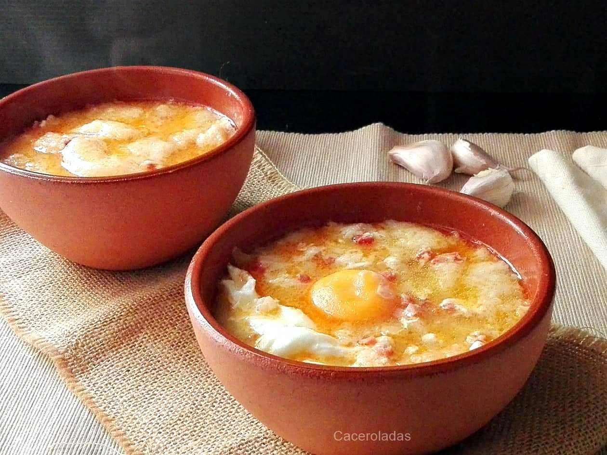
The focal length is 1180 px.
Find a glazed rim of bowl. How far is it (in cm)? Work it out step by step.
Location: (413, 370)
Endpoints: (188, 303), (552, 291)
Size in pixels = √((552 − 188)² + (303 − 291)²) = 364 px
Real size ≈ 12.8 cm
Distance = focal length × real size / size in pixels = 1180 × 12.8 / 364 = 41.5 cm
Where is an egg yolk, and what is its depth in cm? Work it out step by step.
Location: (354, 295)
Endpoints: (310, 292), (397, 299)
Size in pixels = √((397 − 310)² + (299 − 292)²) = 87 px
Real size ≈ 3.3 cm
Distance = focal length × real size / size in pixels = 1180 × 3.3 / 87 = 44.8 cm
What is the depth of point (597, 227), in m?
0.580
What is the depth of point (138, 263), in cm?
55.0
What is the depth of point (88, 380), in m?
0.487
